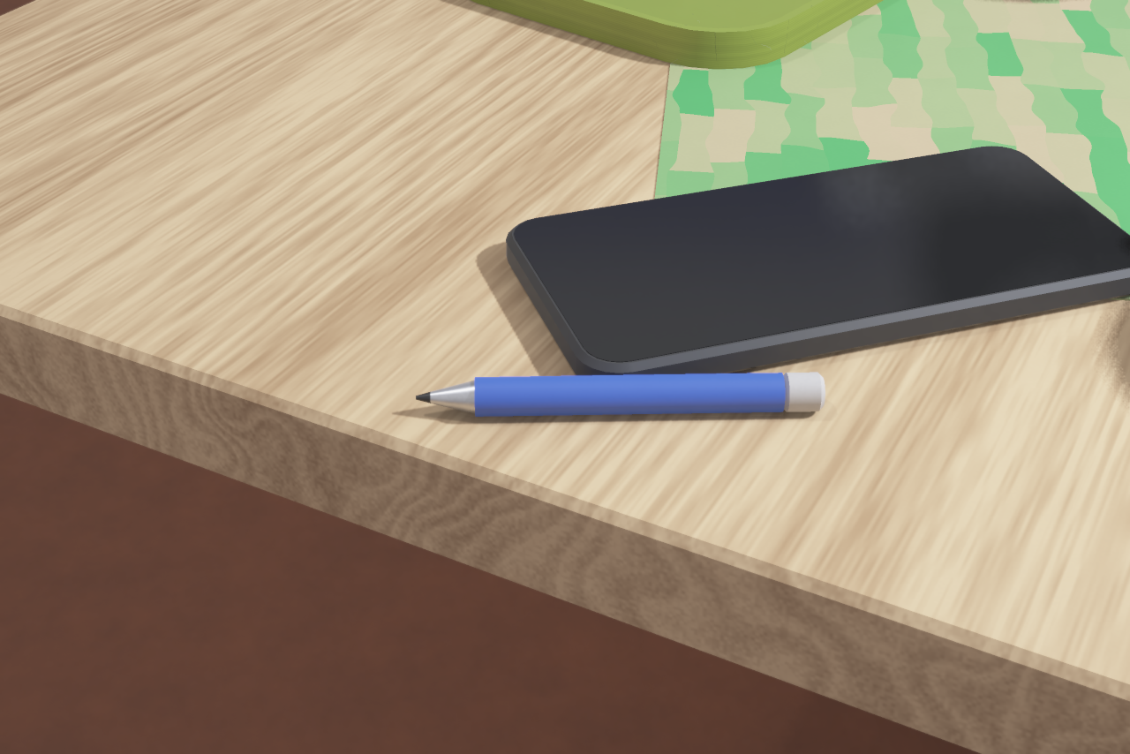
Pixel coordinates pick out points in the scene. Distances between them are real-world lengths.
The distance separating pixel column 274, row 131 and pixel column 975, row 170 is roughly 0.203 m.
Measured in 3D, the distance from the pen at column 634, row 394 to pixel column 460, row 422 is 0.039 m.
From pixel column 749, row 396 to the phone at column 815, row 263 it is 0.057 m.
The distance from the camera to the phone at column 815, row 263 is 0.378 m.
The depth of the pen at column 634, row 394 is 0.335 m.
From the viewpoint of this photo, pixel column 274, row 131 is 0.459 m away.
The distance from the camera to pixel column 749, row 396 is 0.336 m.
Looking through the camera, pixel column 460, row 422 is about 0.338 m away.
